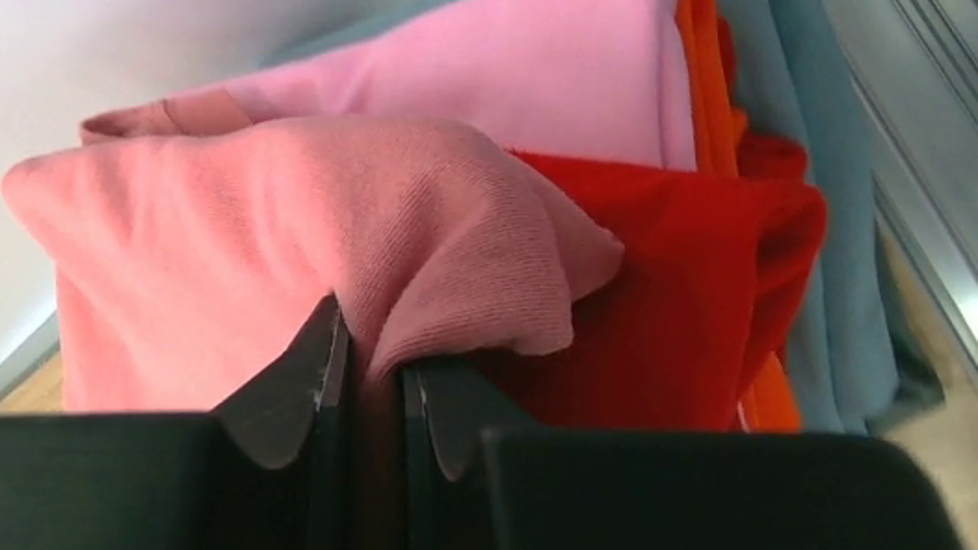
the pink cloth @ (558, 60) ahead of fingertips along the gripper's axis: 3.6 in
lateral correction for the pink cloth @ (558, 60): right
